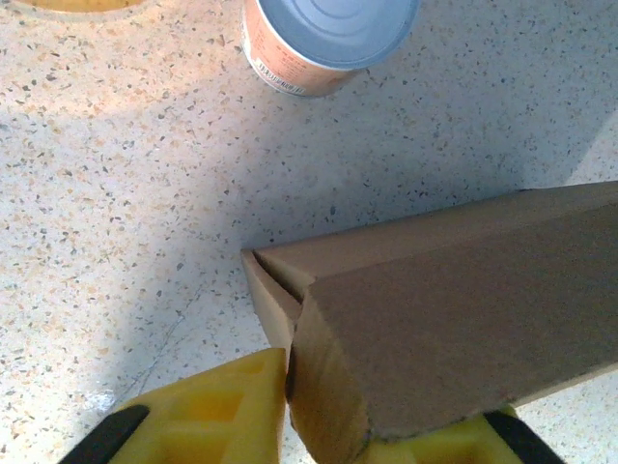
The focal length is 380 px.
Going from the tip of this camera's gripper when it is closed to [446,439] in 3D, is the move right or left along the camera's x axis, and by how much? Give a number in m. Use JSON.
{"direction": "right", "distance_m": 0.020}

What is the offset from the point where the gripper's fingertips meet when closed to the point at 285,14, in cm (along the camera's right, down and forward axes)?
(-1.1, -12.2, 5.9)

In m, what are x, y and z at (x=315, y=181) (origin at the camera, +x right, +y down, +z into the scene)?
(0.004, -0.030, 0.226)

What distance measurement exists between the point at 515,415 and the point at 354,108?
0.196 meters

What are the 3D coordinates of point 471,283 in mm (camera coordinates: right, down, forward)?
(39, 13, 90)

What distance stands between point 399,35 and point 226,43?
94 millimetres

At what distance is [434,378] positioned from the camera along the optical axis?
0.218ft

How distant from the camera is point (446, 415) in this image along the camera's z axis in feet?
0.198

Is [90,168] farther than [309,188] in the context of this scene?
No

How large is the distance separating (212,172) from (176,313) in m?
0.083

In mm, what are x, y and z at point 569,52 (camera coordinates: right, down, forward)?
(185, -127, 264)

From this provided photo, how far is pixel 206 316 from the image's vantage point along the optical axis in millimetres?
219

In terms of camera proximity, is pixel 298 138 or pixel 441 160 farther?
pixel 441 160

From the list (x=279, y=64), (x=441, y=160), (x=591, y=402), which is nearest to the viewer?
(x=279, y=64)

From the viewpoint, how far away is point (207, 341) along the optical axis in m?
0.221

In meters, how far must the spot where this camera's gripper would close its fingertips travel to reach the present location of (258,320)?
0.139

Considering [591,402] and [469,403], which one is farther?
[591,402]

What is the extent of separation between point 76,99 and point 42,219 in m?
0.064

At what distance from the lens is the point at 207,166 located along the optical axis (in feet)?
0.685

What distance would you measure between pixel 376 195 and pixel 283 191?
0.196 ft

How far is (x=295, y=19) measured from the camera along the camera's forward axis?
0.154 meters

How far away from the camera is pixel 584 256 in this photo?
0.326 feet

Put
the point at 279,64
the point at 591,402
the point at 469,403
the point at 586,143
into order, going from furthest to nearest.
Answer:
1. the point at 591,402
2. the point at 586,143
3. the point at 279,64
4. the point at 469,403

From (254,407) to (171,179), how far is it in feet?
0.546

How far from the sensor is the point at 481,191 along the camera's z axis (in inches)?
10.18

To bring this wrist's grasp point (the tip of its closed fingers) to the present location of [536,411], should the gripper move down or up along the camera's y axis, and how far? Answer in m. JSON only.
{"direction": "down", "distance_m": 0.109}

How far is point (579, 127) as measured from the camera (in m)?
0.274
